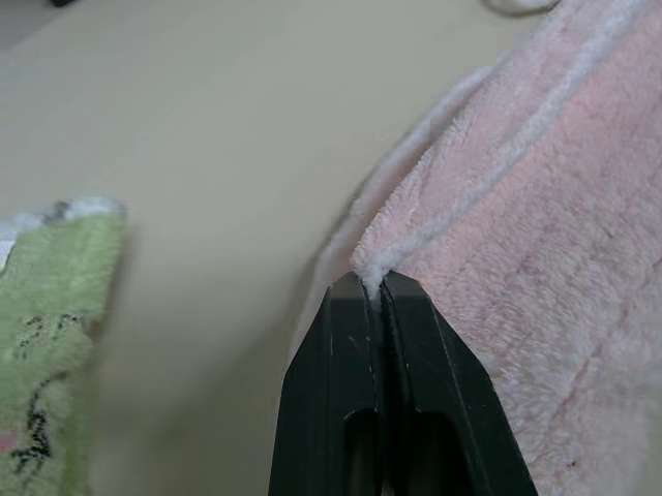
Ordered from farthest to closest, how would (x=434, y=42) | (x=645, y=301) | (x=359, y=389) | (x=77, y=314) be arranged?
(x=434, y=42) → (x=77, y=314) → (x=645, y=301) → (x=359, y=389)

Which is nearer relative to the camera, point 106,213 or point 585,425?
point 585,425

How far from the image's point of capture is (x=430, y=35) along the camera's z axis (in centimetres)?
17.9

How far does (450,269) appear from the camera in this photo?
103 millimetres

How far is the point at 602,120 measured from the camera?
0.124m

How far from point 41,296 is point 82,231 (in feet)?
0.082

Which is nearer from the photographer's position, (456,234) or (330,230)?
(456,234)

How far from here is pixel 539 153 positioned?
0.391 ft

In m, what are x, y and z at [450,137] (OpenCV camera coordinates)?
(0.037, -0.035, 0.126)

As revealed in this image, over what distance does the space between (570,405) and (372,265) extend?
0.161 feet

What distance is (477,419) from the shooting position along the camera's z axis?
58 mm

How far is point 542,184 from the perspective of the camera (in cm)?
11.4

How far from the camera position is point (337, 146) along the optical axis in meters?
0.159

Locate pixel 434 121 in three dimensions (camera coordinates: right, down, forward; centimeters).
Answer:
(3.7, -4.6, 14.5)

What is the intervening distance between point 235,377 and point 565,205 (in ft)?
0.349

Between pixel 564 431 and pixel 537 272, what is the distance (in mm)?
36

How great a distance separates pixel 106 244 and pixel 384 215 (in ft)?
0.311

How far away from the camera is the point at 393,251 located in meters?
0.099

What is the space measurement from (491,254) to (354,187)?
0.188 ft

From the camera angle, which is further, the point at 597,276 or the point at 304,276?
the point at 304,276

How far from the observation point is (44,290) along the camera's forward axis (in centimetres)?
12.7

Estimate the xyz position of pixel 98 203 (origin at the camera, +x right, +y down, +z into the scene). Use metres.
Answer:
(-0.084, -0.017, 0.146)

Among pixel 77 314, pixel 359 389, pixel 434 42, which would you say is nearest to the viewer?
pixel 359 389
